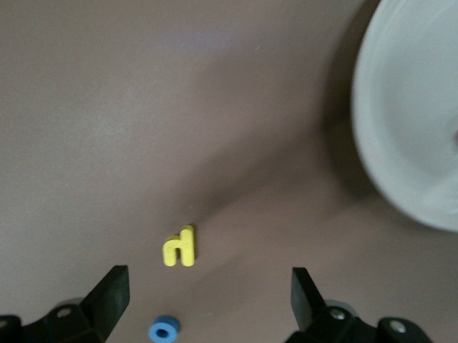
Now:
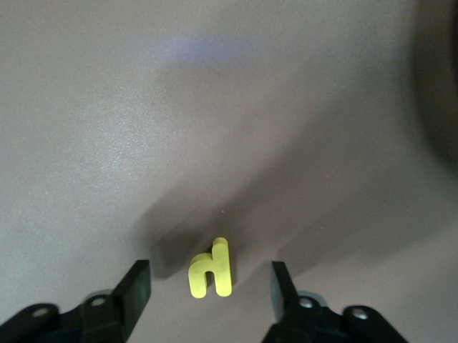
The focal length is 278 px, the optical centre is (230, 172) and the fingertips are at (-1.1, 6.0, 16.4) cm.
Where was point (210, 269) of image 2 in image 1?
[179, 246]
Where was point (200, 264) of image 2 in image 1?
[172, 242]
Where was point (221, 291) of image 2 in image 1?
[186, 262]
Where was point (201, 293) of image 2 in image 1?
[171, 263]
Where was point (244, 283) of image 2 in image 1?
[203, 258]
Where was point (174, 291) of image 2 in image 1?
[152, 260]
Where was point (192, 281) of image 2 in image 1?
[165, 254]
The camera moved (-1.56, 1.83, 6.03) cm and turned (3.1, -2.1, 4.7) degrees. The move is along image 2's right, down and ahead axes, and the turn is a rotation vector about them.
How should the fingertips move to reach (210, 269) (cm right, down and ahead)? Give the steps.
Match in image 1: (179, 246)
Lens distortion: small, but there's too little parallax to triangulate reliably
Depth by eye ≈ 15.0 cm
Right of the camera = (x − centre x) × depth / focal length = (210 − 230) × 15.0 / 278 = -1.1 cm
Down from the camera = (y − centre y) × depth / focal length = (269 − 172) × 15.0 / 278 = 5.2 cm
Offset = (right, down, depth) − fingertips = (-1.1, 5.2, 15.0) − (-1.1, 6.0, 16.4) = (0.0, -0.8, -1.4) cm
Would closing now pinch that exact spot? yes
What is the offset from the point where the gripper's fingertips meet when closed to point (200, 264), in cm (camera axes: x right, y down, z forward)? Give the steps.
Match in image 1: (172, 242)
Lens distortion: small
With the camera's turn undone = (172, 242) rotated by (-3.1, 2.1, -4.7) degrees = (188, 262)
Parallax in x = 188 − 200 = -12 px
Pixels from centre = 188 − 230 = -42 px
Depth = (focal length × move right − pixels from centre × move ahead) / parallax = (278 × (-1.56) − (-42) × 6.03) / (-12) = (-433.68 − (-253.26)) / (-12) = -180.42 / (-12) = 15.0 cm
Right of the camera = (x − centre x) × depth / focal length = (200 − 230) × 15.0 / 278 = -1.6 cm
Down from the camera = (y − centre y) × depth / focal length = (264 − 172) × 15.0 / 278 = 5.0 cm
Offset = (right, down, depth) − fingertips = (-1.6, 5.0, 15.0) − (-1.1, 6.0, 16.4) = (-0.5, -1.0, -1.4) cm
Would closing now pinch that exact spot? maybe
